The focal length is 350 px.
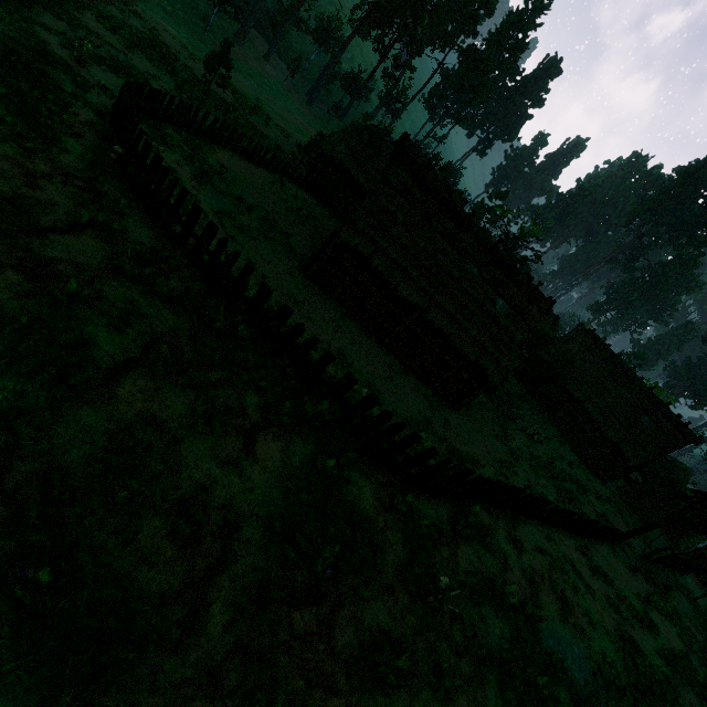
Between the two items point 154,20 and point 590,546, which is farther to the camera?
point 154,20

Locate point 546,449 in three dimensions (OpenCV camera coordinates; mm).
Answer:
(15627, 7746, 28656)

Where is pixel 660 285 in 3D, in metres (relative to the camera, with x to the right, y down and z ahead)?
(60.65, -13.44, 69.94)

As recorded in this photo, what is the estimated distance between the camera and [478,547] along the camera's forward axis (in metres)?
9.95

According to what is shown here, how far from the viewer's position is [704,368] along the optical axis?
7469cm

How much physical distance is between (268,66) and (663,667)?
201 ft

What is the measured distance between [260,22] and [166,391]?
65315mm

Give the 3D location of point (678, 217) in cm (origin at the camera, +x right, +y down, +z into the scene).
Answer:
(6436, -2699, 6994)

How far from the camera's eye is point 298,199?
23953 millimetres

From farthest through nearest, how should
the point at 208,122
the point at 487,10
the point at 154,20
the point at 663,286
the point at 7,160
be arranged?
the point at 663,286 → the point at 487,10 → the point at 154,20 → the point at 208,122 → the point at 7,160

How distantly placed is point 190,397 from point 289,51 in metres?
74.9

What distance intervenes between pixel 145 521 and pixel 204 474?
90 cm

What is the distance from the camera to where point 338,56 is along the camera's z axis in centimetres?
4784

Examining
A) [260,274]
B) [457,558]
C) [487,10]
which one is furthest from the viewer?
[487,10]

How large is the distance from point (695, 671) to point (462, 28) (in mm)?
75107

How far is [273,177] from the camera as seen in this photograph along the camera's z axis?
2266 centimetres

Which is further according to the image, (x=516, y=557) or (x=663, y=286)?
(x=663, y=286)

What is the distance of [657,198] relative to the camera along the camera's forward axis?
67562 millimetres

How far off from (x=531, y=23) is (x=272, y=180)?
65.5 m

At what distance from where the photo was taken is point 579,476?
26.0m

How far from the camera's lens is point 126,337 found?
5273mm

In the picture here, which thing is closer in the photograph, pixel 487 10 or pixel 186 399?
pixel 186 399

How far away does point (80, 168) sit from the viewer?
26.5 feet
